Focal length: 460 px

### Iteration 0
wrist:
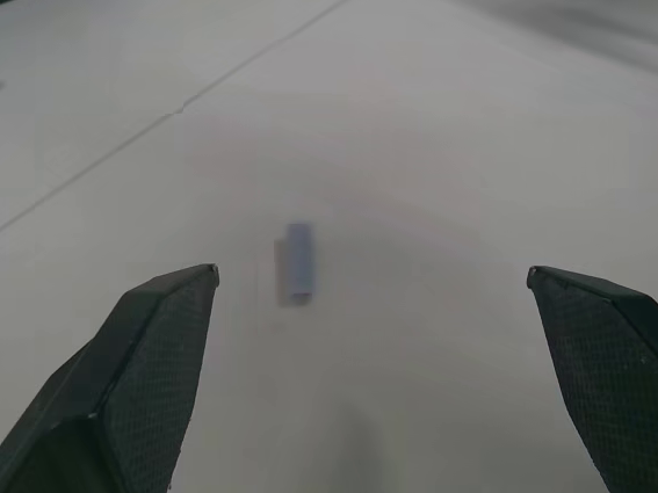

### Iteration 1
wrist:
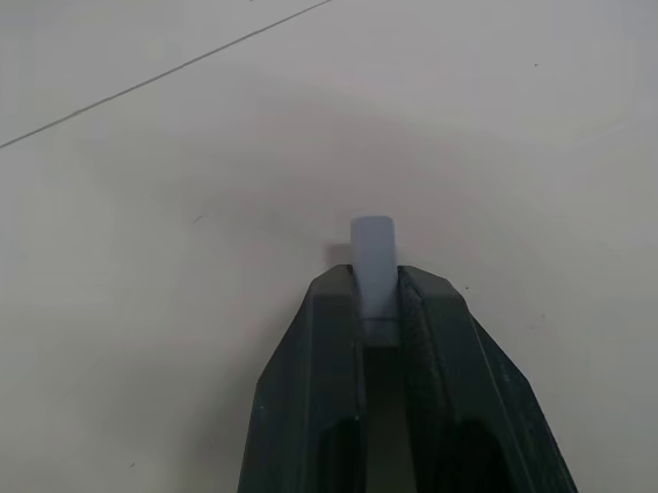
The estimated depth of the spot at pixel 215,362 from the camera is 9.3 centimeters.
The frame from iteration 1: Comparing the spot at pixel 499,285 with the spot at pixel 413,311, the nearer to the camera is the spot at pixel 413,311.
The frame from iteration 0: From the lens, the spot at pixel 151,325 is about 6.8 centimeters away.
